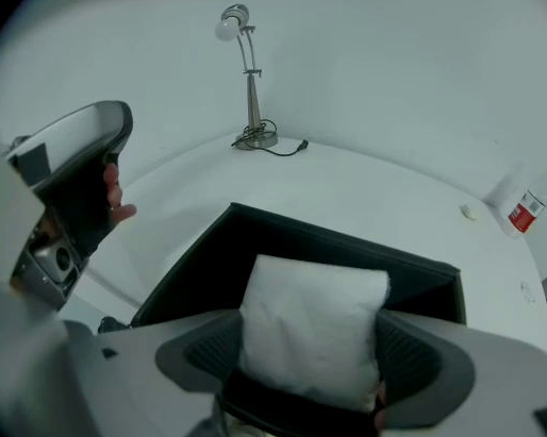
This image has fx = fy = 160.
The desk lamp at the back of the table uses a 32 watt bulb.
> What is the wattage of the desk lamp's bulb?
32 watts
> farther from camera: the container @ <311, 248> or the tissue pack @ <313, 326>?
the container
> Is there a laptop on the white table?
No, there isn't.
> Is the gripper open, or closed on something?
Closed on a white packet.
> does the camera sit more than 190mm from the surface at <357, 258>
(yes/no)
no
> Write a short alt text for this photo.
A gripper holds a soft white packet over a black box on a white table, with a desk lamp behind.
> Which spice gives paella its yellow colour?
Saffron
